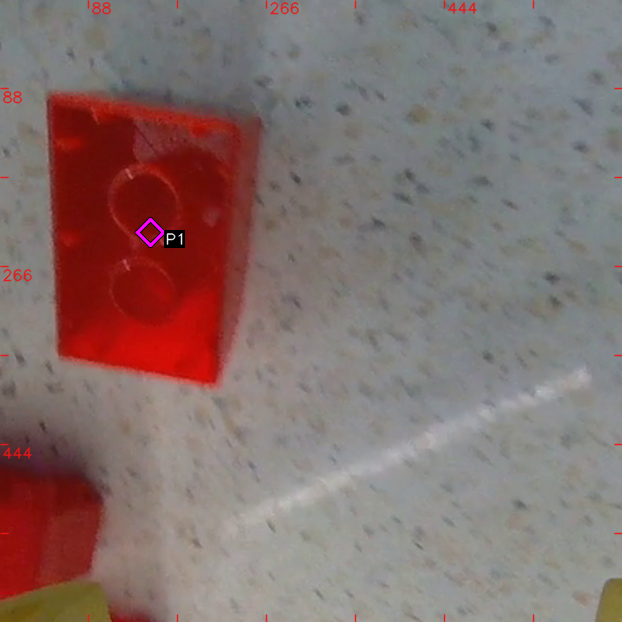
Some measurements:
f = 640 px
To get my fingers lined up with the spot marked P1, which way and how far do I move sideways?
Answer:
1.4 inches left.
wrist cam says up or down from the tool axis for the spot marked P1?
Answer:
Up.
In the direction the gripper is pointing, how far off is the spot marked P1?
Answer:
~1.7 inches.
